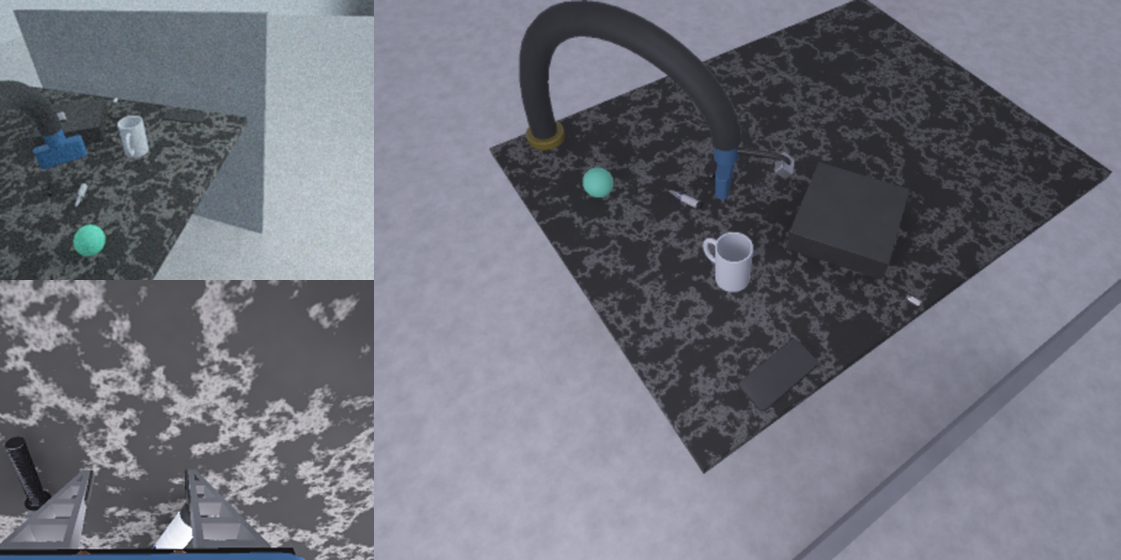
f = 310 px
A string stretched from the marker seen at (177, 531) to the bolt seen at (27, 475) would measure 10.0 cm.
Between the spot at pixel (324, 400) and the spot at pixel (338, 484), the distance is 7.3 cm.
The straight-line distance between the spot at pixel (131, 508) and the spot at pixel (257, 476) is 8.5 cm.
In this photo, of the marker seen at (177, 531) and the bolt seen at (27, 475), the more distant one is the marker.
